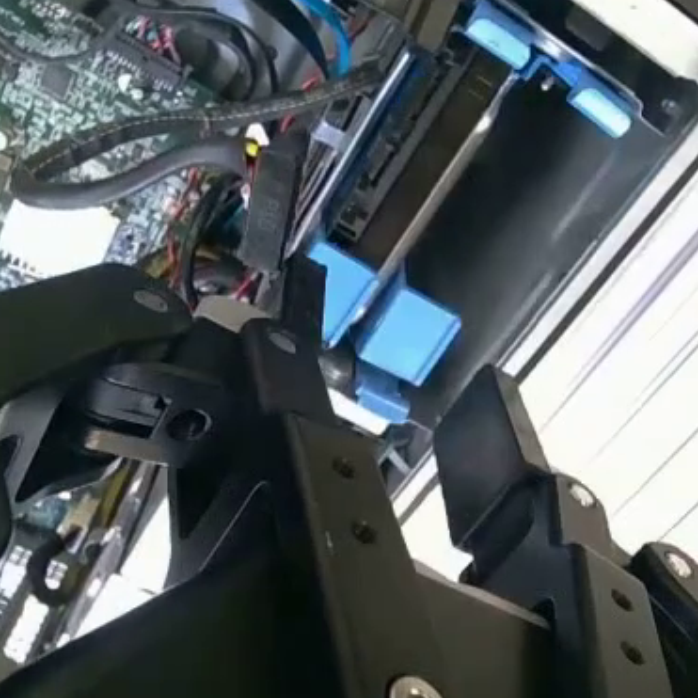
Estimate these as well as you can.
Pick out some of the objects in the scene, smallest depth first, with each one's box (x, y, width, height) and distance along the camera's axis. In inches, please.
black cable: [17, 62, 365, 120]; 6.7 in
black cable: [179, 179, 54, 131]; 11.5 in
black cable: [194, 256, 52, 39]; 12.0 in

